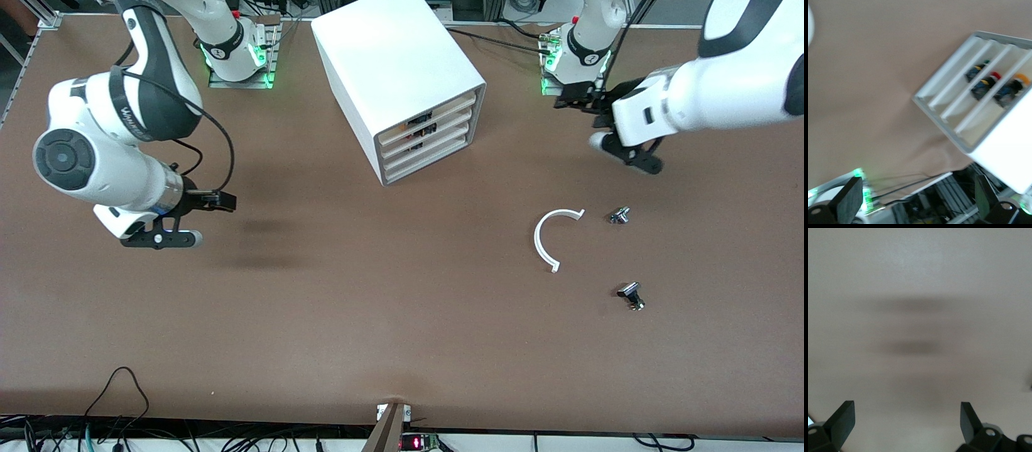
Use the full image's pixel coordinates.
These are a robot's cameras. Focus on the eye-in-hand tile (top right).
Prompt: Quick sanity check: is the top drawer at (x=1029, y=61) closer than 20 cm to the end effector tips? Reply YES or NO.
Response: NO

